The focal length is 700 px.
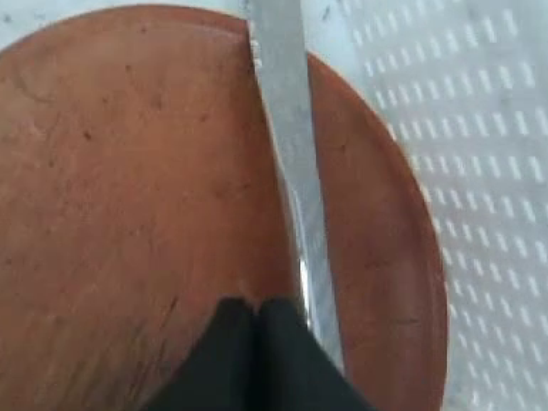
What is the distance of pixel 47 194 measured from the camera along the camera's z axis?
0.488ft

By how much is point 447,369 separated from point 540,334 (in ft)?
0.153

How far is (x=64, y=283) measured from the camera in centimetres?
15.1

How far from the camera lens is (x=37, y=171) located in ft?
0.483

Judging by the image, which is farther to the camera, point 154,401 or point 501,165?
point 501,165

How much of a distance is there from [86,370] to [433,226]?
100 millimetres

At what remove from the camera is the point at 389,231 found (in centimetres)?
19.2

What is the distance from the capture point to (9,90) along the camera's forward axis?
0.467ft

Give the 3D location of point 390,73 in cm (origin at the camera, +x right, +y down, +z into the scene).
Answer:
(3.1, -3.5, 18.5)

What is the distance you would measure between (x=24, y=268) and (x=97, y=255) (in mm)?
16

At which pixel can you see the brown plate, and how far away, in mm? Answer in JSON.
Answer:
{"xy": [69, 258], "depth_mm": 152}

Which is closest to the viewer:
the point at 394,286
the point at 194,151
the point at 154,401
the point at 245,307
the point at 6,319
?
the point at 154,401

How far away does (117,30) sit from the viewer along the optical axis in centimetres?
15.5

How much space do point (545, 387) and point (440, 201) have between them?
0.051 metres

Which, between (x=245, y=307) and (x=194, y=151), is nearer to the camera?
(x=245, y=307)

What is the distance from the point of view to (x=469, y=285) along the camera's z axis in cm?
19.3

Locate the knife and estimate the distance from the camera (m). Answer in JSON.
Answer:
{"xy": [276, 73], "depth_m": 0.172}

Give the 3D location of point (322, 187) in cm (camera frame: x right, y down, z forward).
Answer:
(1.2, -0.5, 18.2)

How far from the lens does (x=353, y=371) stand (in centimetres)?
18.7
